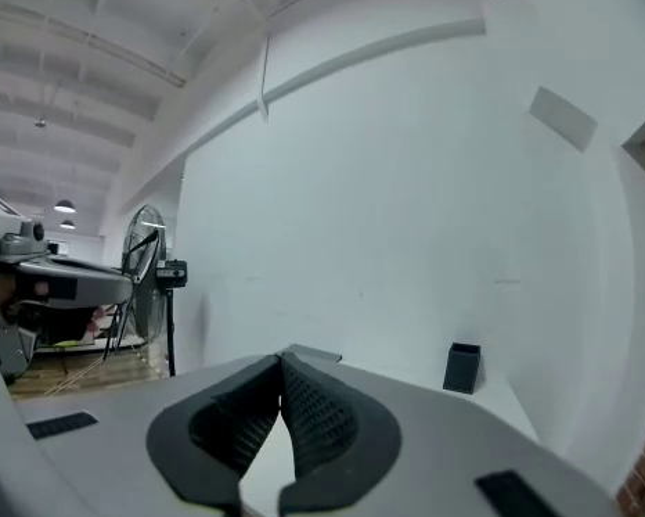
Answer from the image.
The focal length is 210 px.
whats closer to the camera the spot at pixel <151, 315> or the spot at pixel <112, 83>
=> spot at pixel <151, 315>
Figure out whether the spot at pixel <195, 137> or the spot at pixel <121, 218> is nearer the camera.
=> spot at pixel <195, 137>
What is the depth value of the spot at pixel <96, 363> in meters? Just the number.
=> 1.31
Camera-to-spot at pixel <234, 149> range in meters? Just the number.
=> 1.25
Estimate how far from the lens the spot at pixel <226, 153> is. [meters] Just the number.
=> 1.29
